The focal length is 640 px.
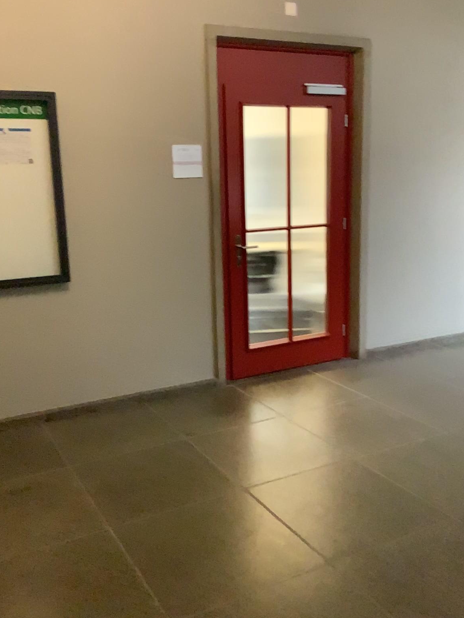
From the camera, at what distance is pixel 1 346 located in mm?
3842

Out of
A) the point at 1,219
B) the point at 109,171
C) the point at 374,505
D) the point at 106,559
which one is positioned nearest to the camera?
the point at 106,559

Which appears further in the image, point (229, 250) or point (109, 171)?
point (229, 250)

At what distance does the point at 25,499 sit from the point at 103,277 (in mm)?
1519

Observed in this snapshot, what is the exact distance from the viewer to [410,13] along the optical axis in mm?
4805

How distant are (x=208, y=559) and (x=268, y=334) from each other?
2514mm

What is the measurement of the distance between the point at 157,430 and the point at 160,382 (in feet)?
1.99

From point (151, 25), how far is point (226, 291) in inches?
71.9

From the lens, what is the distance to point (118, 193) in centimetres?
403

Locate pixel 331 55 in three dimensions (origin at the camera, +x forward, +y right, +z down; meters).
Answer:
(4.65, 0.74, -1.88)

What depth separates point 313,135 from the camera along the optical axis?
15.6 feet

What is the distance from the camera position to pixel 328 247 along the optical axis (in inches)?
194

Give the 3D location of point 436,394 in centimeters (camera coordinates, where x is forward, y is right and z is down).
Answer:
(434, 139, 58)

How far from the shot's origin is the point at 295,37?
4426mm

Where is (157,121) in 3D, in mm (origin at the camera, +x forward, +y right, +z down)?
(4075, -480, -1215)

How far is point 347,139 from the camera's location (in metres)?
4.85

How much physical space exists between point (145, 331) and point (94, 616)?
2228 mm

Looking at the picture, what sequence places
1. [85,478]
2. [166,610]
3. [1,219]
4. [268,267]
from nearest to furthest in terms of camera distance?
[166,610] → [85,478] → [1,219] → [268,267]

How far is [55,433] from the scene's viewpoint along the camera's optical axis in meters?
3.81

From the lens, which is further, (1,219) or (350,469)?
(1,219)

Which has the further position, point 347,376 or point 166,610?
point 347,376

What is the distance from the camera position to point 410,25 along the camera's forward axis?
483 cm

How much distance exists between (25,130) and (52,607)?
8.48 ft
